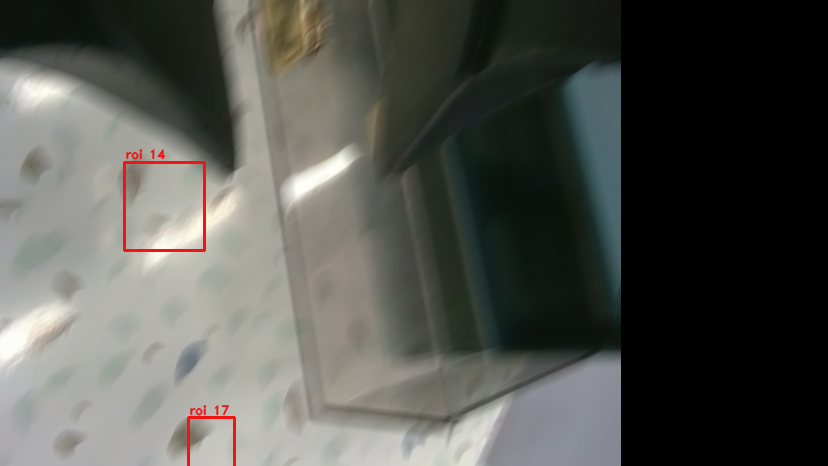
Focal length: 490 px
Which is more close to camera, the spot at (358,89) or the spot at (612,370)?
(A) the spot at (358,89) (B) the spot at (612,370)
A
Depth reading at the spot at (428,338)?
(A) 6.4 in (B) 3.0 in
A
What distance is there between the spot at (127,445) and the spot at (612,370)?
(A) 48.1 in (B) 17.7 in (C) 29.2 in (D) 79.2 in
B
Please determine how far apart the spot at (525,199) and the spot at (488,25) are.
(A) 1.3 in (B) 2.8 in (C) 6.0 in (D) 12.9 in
D
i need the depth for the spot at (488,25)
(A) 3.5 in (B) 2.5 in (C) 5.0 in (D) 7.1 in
B
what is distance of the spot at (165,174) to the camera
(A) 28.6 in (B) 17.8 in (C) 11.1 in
C
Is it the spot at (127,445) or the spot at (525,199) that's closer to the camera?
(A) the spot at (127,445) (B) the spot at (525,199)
A
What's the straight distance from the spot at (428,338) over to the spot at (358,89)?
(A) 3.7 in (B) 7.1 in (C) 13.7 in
A
